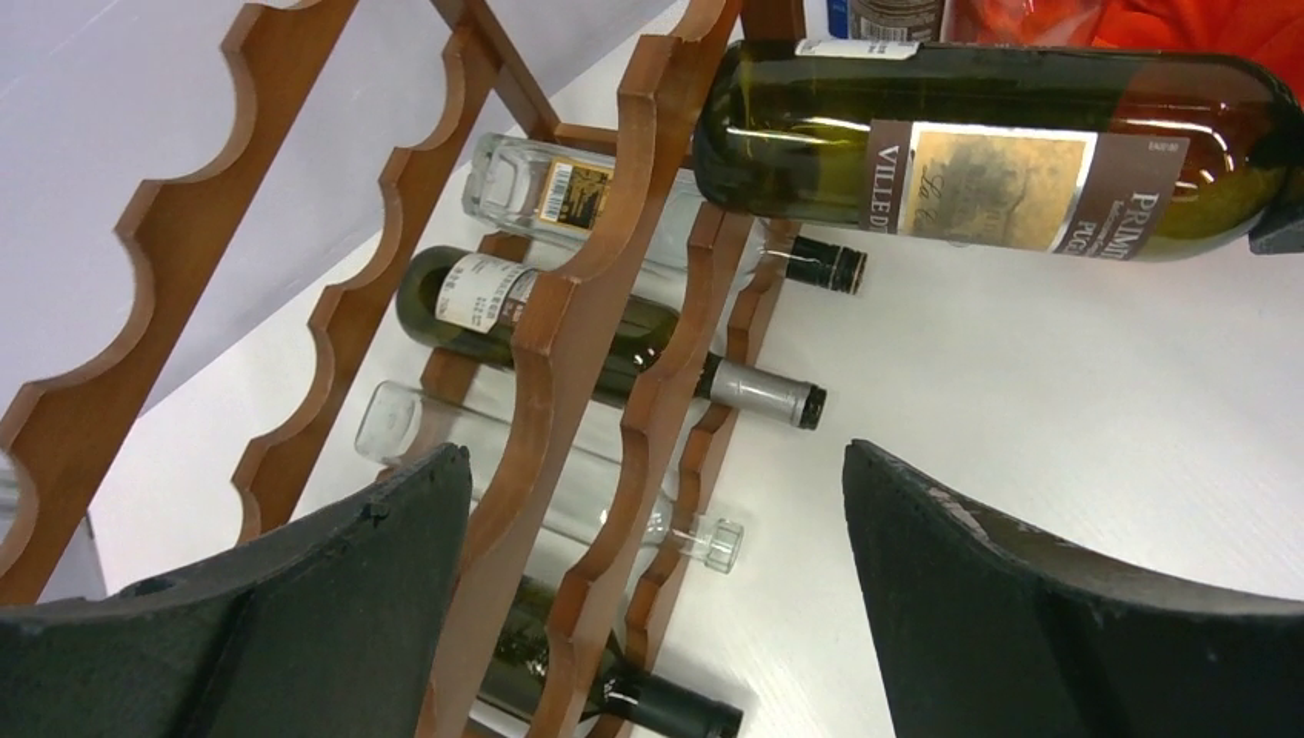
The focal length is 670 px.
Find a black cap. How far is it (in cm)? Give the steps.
Pixel: (826, 265)
Endpoints: (789, 256), (862, 274)
Size in the image = √((862 - 789)² + (274 - 256)²) = 75 px
Actual size ≈ 4.7 cm
Depth = focal length · actual size / size in the image = 670 · 4.7 / 75 = 42.0 cm
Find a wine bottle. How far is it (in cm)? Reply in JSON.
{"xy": [535, 183], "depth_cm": 45.4}
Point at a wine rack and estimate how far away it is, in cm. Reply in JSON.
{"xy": [183, 214], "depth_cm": 28.5}
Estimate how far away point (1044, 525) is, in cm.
38.0
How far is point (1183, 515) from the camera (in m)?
0.36
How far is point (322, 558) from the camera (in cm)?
8.4
